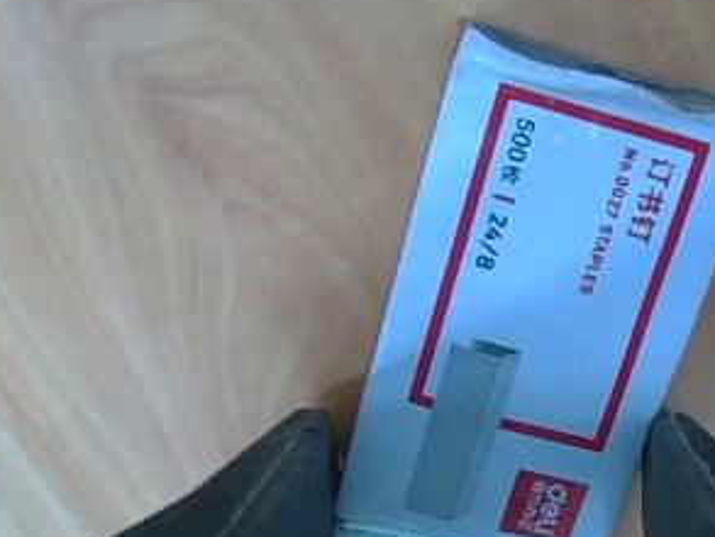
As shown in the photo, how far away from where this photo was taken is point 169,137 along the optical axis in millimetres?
143

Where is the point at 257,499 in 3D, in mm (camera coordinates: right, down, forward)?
(-10, 23, 107)

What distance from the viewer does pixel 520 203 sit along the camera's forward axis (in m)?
0.13

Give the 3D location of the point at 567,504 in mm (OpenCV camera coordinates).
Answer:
(28, 32, 138)

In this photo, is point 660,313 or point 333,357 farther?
point 333,357

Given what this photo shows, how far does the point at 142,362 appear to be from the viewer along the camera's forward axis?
0.503 feet

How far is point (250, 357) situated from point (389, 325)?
0.03 metres

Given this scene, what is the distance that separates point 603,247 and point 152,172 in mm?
61

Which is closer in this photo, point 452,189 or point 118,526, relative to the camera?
point 452,189

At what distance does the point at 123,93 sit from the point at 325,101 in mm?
26

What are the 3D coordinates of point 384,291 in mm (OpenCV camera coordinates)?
(4, 3, 146)

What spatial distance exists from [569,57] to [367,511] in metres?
0.07

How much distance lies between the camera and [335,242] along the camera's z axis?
14.5 centimetres

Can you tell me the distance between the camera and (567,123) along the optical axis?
123mm

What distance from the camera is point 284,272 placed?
147 mm

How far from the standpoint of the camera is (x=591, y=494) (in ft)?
0.45

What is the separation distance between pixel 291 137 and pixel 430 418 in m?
0.04

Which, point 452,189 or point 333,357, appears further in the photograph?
point 333,357

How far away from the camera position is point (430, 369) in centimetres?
13.4

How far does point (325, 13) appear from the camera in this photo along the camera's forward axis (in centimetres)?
13.6

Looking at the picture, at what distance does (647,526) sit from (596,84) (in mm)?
54
